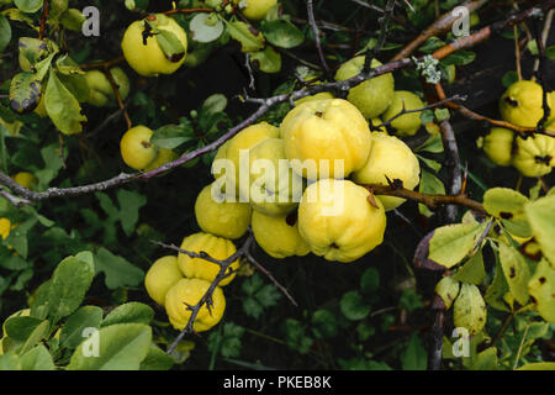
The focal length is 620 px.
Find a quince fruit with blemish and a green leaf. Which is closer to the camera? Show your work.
Quince fruit with blemish: at (326, 138), depth ≈ 34.9 cm
Green leaf: at (114, 348), depth ≈ 30.6 cm
Comparison: 30.6 < 34.9
Closer to the camera: green leaf
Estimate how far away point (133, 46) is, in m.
0.444
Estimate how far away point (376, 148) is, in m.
0.381
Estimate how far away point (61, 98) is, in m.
0.423
